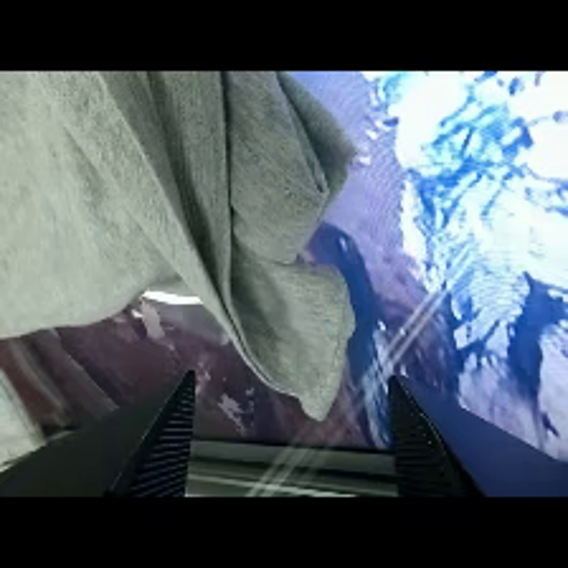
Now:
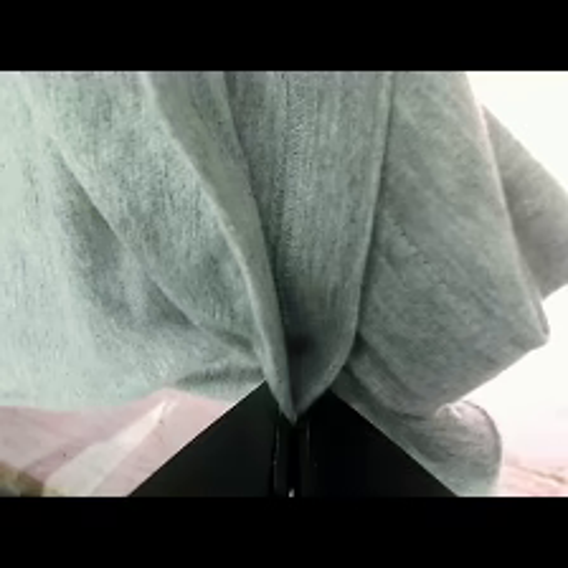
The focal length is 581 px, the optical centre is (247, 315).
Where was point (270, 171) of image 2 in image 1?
[173, 128]
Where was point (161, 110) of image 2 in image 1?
[111, 100]
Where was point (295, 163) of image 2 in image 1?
[184, 122]
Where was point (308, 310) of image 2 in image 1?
[204, 208]
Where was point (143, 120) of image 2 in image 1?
[105, 107]
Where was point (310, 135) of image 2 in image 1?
[189, 106]
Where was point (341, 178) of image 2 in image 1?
[208, 128]
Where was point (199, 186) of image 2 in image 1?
[136, 141]
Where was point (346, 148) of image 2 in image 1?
[208, 111]
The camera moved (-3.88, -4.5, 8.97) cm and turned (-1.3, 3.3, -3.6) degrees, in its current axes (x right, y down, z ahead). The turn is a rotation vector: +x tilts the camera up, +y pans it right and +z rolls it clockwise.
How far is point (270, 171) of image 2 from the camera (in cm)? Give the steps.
Same point in image 1: (173, 128)
Lens distortion: small
Corrected for the turn = (173, 128) rotated by (1.3, -3.3, 3.6) degrees = (151, 106)
Shift in x = 151 − 270 = -119 px
Pixels from centre = 151 − 247 = -96 px
Depth = (focal length × move right − pixels from centre × move ahead) ÷ shift = (581 × (-3.88) − (-96) × 8.97) ÷ (-119) = (-2254.28 − (-861.12)) ÷ (-119) = -1393.16 ÷ (-119) = 11.7 cm
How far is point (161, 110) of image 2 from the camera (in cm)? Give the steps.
Same point in image 1: (111, 100)
Lens distortion: small
Corrected for the turn = (111, 100) rotated by (1.3, -3.3, 3.6) degrees = (88, 72)
Shift in x = 88 − 161 = -73 px
Pixels from centre = 88 − 247 = -159 px
Depth = (focal length × move right − pixels from centre × move ahead) ÷ shift = (581 × (-3.88) − (-159) × 8.97) ÷ (-73) = (-2254.28 − (-1426.23)) ÷ (-73) = -828.05 ÷ (-73) = 11.3 cm
